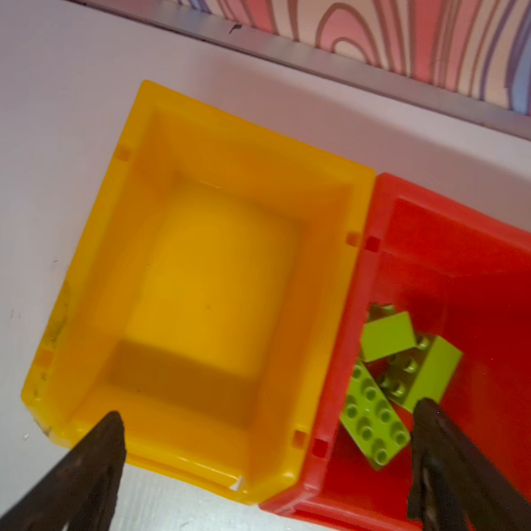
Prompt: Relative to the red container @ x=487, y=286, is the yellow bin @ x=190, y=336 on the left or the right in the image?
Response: Left

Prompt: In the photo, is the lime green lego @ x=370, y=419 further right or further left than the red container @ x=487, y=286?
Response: Left

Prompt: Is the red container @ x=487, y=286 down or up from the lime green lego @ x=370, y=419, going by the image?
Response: Up

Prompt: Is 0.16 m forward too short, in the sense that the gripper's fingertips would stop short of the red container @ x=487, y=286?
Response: Nope

